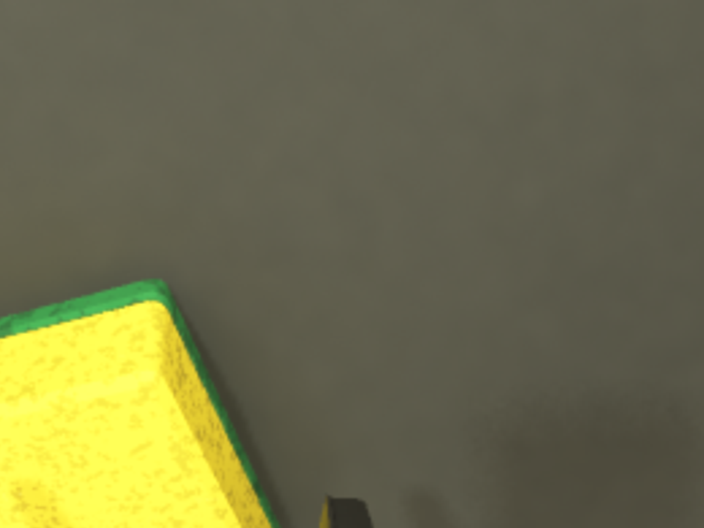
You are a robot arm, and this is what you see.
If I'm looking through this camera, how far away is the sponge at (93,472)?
16 centimeters.
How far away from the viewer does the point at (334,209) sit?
17 centimeters.
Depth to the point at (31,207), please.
16 centimeters.
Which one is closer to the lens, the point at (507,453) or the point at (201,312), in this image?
The point at (201,312).
